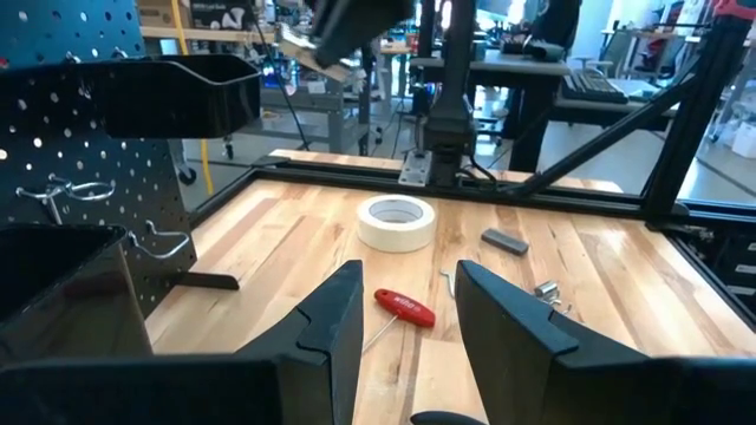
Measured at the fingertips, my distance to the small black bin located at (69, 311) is 17.6 cm.
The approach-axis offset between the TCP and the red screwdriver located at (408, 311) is 26.1 cm.
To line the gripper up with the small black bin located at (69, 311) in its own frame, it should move 15.9 cm left and 4.9 cm down.
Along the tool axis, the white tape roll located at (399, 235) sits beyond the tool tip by 39.5 cm.
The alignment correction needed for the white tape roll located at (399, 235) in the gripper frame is 1.4 cm right and 15.1 cm down.
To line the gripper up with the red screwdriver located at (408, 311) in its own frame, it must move 18.4 cm down.
